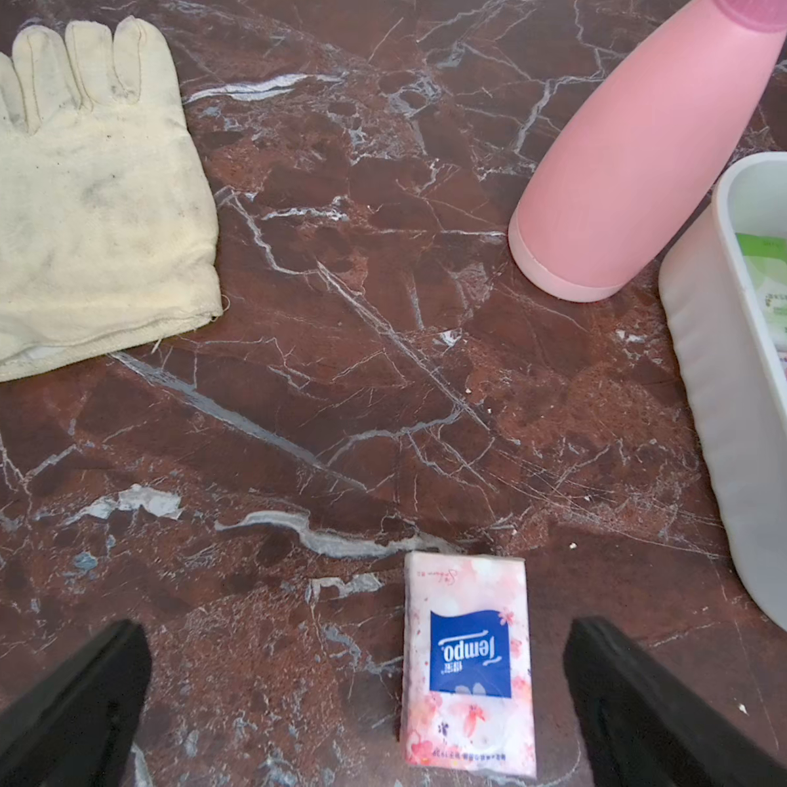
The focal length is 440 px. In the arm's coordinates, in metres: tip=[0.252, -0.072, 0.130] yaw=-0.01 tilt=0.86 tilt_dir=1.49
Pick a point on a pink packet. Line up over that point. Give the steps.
Pink packet: at (465, 665)
Going straight down, the gripper lands at: (334, 608)
Gap right in the image ≈ 0.051 m
Gap up in the image ≈ -0.018 m
Image right, in the arm's axes = (cos(yaw), sin(yaw)) = (cos(-0.01), sin(-0.01)) = (1.000, -0.010)
Image up, in the arm's axes = (-sin(yaw), cos(yaw)) = (0.010, 1.000)
Move = gap right · image right + gap up · image up = 0.051 · (1.000, -0.010) + (-0.018) · (0.010, 1.000) = (0.051, -0.019) m
Target = tip + move = (0.252, -0.072) + (0.051, -0.019) = (0.303, -0.091) m
Distance to move = √(0.051² + (-0.019)²) = 0.054 m
Lined up before moving (within 0.02 m)? 0.054 ≥ 0.02, so no
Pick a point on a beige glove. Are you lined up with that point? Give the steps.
Beige glove: at (93, 220)
Going straight down, the gripper lands at: (334, 608)
Gap right in the image ≈ -0.149 m
Gap up in the image ≈ 0.201 m
Image right, in the arm's axes = (cos(yaw), sin(yaw)) = (cos(-0.01), sin(-0.01)) = (1.000, -0.010)
Image up, in the arm's axes = (-sin(yaw), cos(yaw)) = (0.010, 1.000)
Move = gap right · image right + gap up · image up = -0.149 · (1.000, -0.010) + 0.201 · (0.010, 1.000) = (-0.147, 0.202) m
Target = tip + move = (0.252, -0.072) + (-0.147, 0.202) = (0.105, 0.130) m
Distance to move = √((-0.147)² + 0.202²) = 0.250 m
Lined up (within 0.02 m)? 0.250 ≥ 0.02, so no
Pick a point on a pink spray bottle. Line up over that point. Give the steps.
Pink spray bottle: at (635, 159)
Going straight down, the gripper lands at: (334, 608)
Gap right in the image ≈ 0.129 m
Gap up in the image ≈ 0.174 m
Image right, in the arm's axes = (cos(yaw), sin(yaw)) = (cos(-0.01), sin(-0.01)) = (1.000, -0.010)
Image up, in the arm's axes = (-sin(yaw), cos(yaw)) = (0.010, 1.000)
Move = gap right · image right + gap up · image up = 0.129 · (1.000, -0.010) + 0.174 · (0.010, 1.000) = (0.131, 0.173) m
Target = tip + move = (0.252, -0.072) + (0.131, 0.173) = (0.383, 0.101) m
Distance to move = √(0.131² + 0.173²) = 0.217 m
Lined up before moving (within 0.02 m)? 0.217 ≥ 0.02, so no
